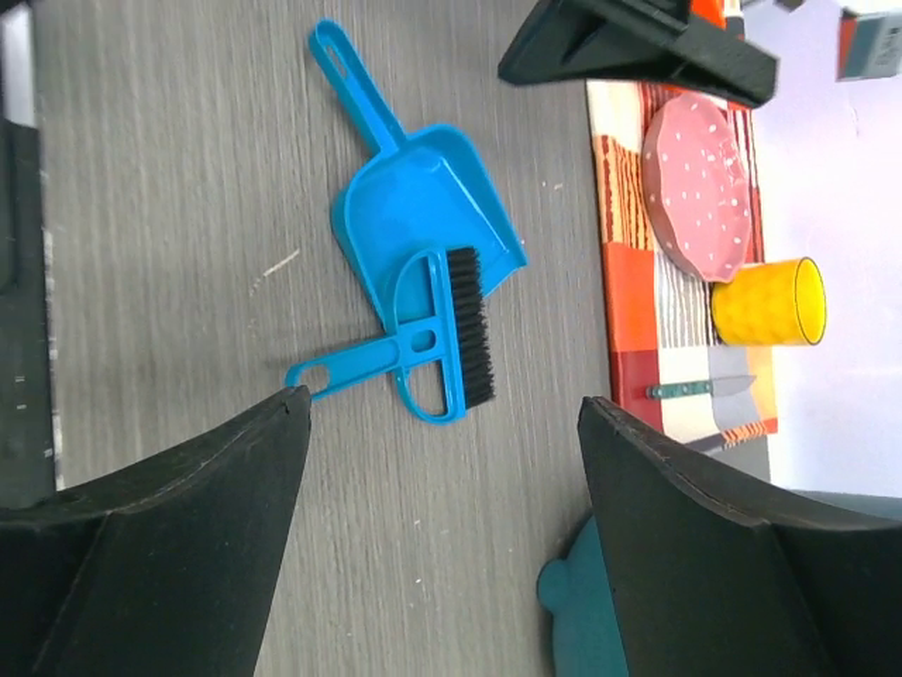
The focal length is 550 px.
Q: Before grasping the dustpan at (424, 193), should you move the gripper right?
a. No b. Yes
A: a.
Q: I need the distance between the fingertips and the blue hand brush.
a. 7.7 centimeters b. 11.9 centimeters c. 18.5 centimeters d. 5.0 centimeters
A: c.
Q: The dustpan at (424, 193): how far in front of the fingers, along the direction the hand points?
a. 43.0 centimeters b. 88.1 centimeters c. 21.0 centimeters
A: c.
